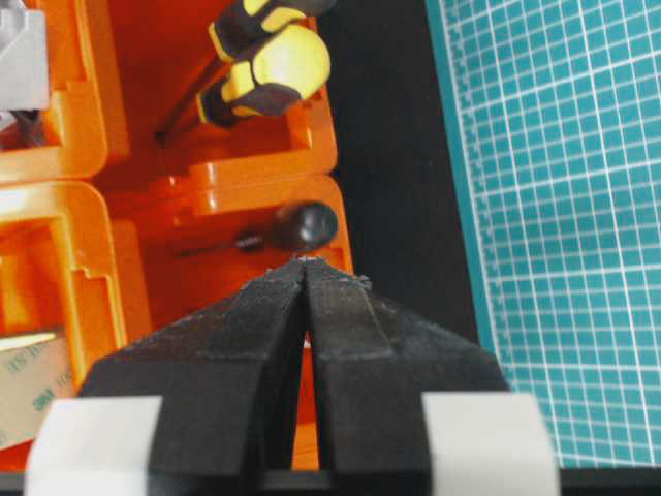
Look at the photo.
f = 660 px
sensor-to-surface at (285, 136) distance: 285 millimetres
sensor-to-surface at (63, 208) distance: 191 millimetres
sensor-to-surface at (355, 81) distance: 432 millimetres
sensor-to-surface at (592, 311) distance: 342 millimetres
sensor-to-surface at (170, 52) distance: 365 millimetres
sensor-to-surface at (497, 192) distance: 377 millimetres
